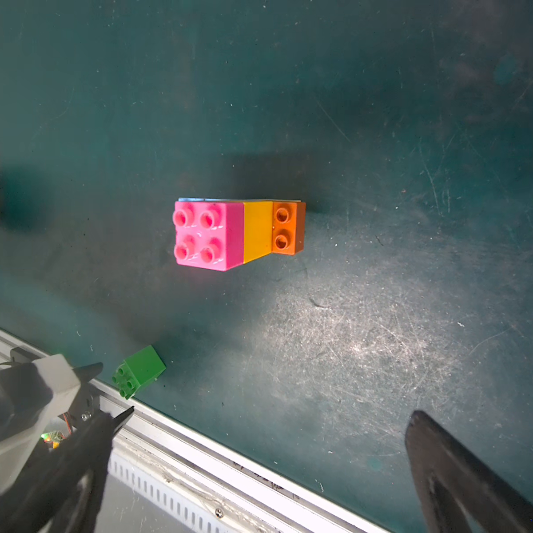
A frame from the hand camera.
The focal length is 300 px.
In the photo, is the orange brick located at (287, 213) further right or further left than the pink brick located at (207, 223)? Right.
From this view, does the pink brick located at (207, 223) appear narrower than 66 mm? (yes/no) Yes.
